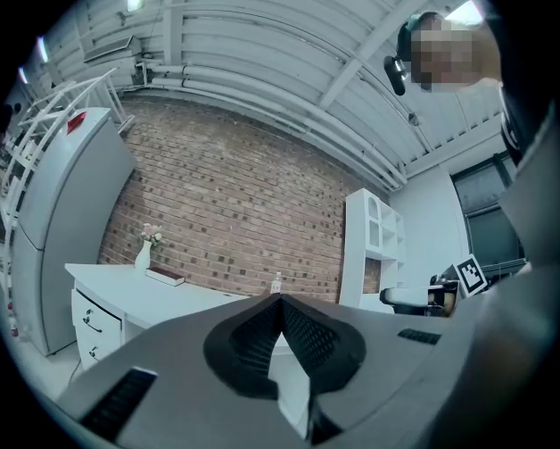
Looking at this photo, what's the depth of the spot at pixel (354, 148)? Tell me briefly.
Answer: In this image, the depth of the spot at pixel (354, 148) is roughly 147.2 centimetres.
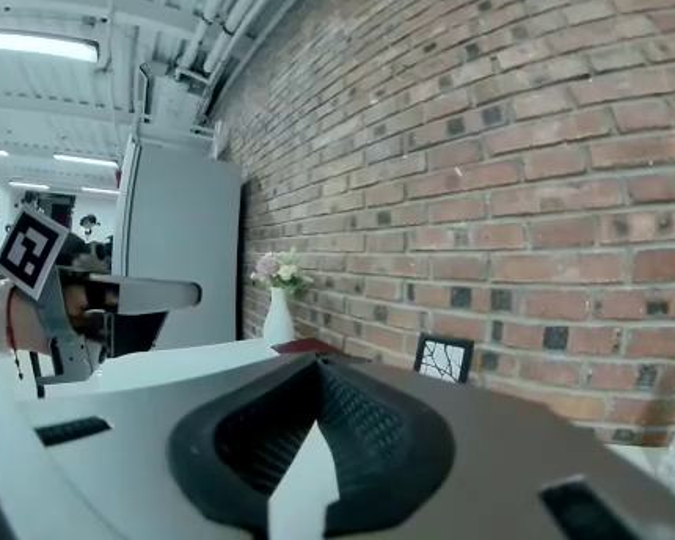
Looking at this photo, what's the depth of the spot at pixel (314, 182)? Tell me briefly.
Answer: In this image, the depth of the spot at pixel (314, 182) is roughly 76.4 centimetres.
